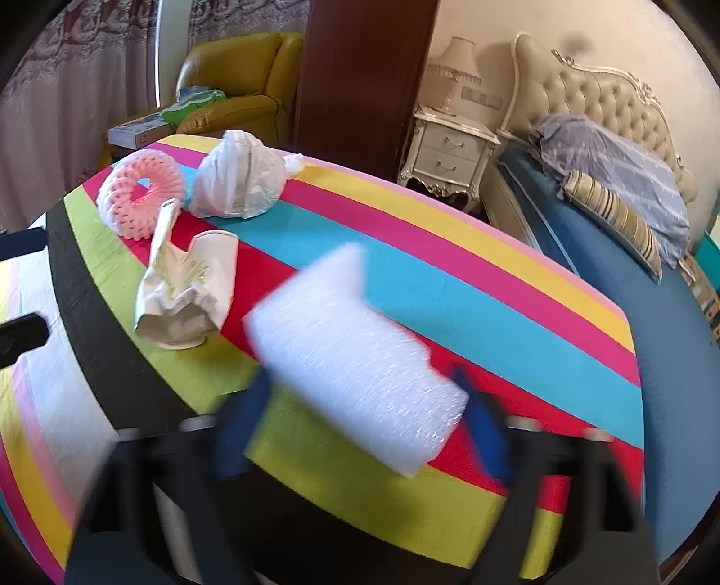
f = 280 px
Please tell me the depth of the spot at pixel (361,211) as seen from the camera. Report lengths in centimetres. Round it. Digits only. 24
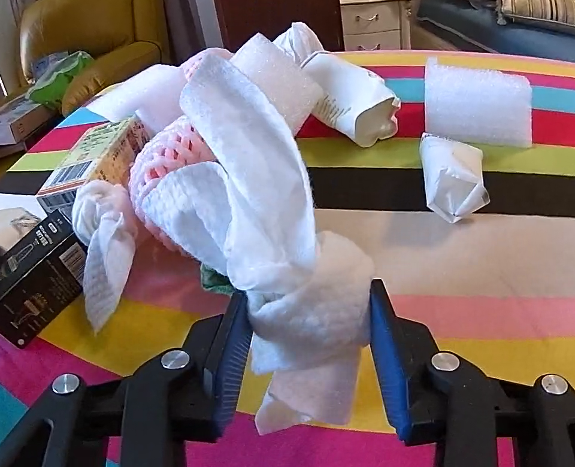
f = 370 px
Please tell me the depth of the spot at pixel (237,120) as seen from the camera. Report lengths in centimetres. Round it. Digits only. 10
